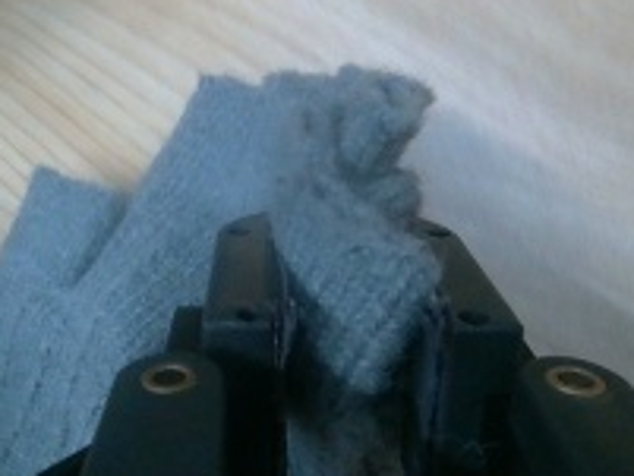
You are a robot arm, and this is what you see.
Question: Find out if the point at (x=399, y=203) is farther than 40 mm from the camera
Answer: yes

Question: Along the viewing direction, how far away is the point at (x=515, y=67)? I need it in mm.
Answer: About 157 mm.

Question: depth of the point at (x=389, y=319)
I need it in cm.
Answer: It's roughly 8.3 cm from the lens.

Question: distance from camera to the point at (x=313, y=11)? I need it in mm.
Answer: About 177 mm.

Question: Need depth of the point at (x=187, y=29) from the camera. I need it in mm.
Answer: Its depth is about 185 mm.

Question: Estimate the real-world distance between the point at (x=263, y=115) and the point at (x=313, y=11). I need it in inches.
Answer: 2.6 in

